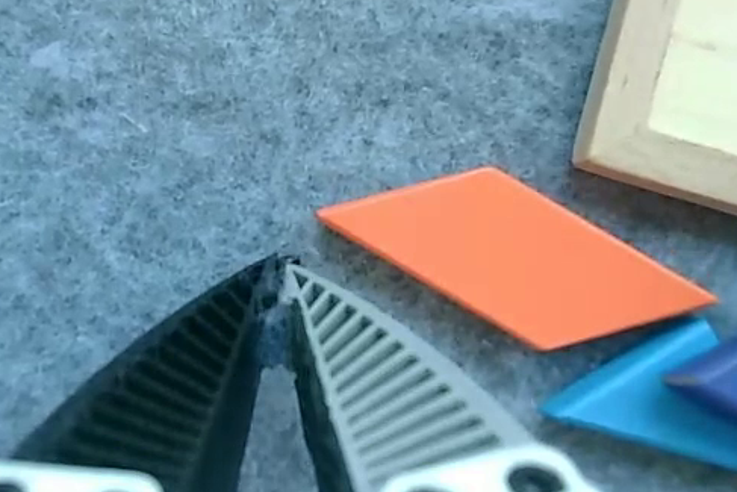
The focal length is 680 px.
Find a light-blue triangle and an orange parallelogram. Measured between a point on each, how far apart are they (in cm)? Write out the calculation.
Light-blue triangle: pixel (624, 398), depth ≈ 12.2 cm
Orange parallelogram: pixel (475, 235), depth ≈ 12.4 cm
Offset in the image plane ≈ 3.9 cm
Depth offset = 12.4 - 12.2 = 0.2 cm
Distance = sqrt(offset in the image plane^2 + depth offset^2) = sqrt(3.9^2 + 0.2^2) = 3.9 cm
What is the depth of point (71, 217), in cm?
13.1
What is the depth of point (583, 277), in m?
0.12
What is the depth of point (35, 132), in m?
0.13
